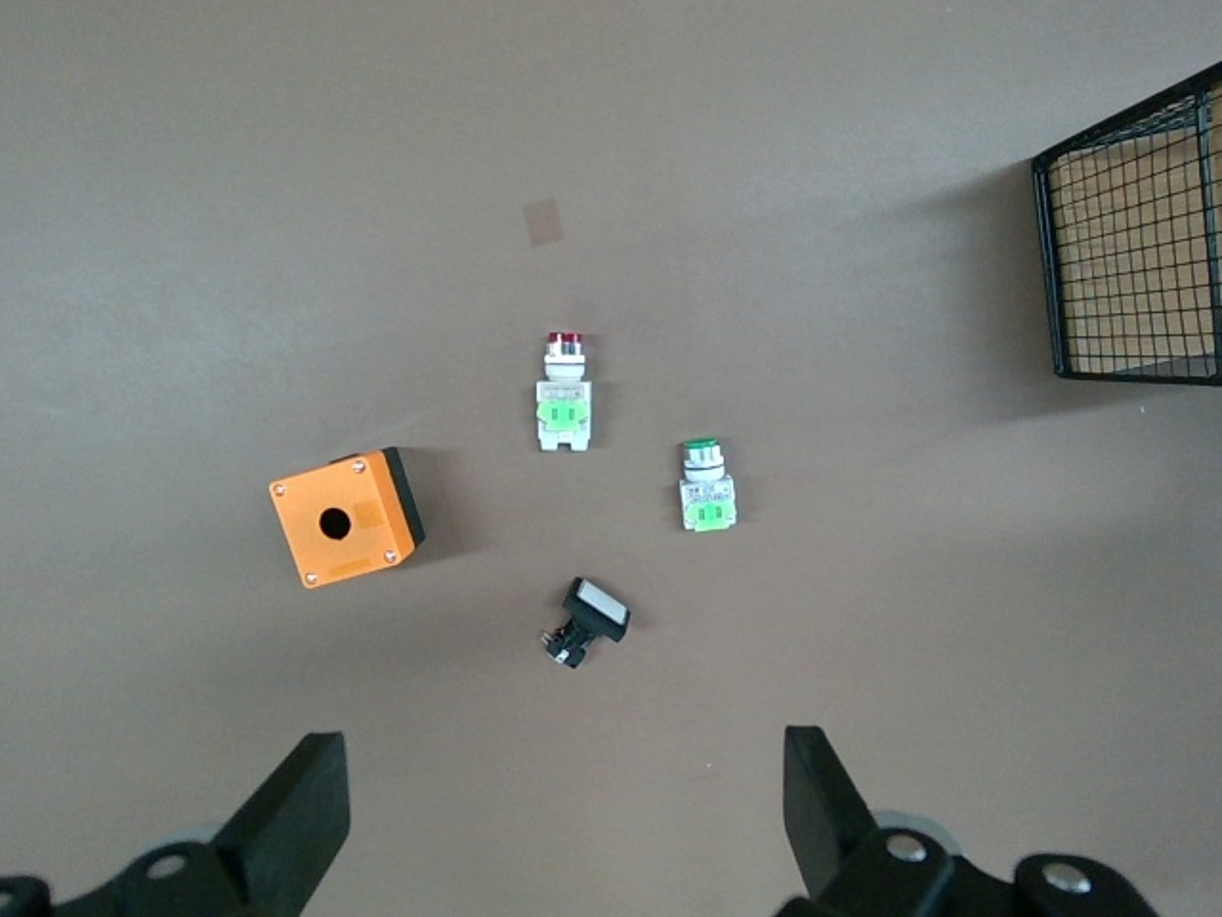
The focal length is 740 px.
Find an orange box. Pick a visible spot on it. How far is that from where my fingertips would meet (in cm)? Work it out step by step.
Where the fingertips would meet: at (570, 746), depth ≈ 16.4 cm
Orange box: at (350, 516), depth ≈ 49.2 cm
Ahead = object depth - fingertip depth = 49.2 - 16.4 = 32.8 cm
Right of the fingertips ≈ -16.7 cm
Down from the fingertips ≈ -2.9 cm
Distance = √(ahead² + right² + down²) = √(32.8² + (-16.7)² + (-2.9)²) = 36.9 cm
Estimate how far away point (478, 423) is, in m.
0.545
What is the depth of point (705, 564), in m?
0.558
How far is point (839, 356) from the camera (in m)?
0.532
